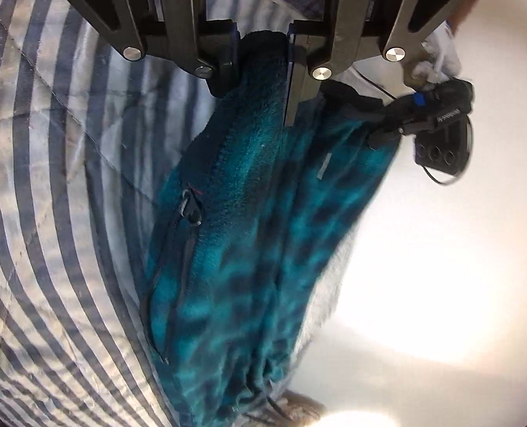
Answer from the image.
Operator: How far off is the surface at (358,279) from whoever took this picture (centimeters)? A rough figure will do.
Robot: 69
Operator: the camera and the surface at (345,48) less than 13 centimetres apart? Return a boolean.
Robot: true
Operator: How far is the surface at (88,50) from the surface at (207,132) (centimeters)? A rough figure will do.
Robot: 10
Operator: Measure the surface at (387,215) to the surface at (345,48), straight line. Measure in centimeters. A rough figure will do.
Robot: 66
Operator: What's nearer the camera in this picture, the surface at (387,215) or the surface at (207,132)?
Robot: surface at (207,132)
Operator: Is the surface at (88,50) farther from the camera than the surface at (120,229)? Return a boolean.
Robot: false
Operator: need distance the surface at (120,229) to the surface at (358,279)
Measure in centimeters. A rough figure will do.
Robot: 71
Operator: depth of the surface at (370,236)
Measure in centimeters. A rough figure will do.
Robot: 66
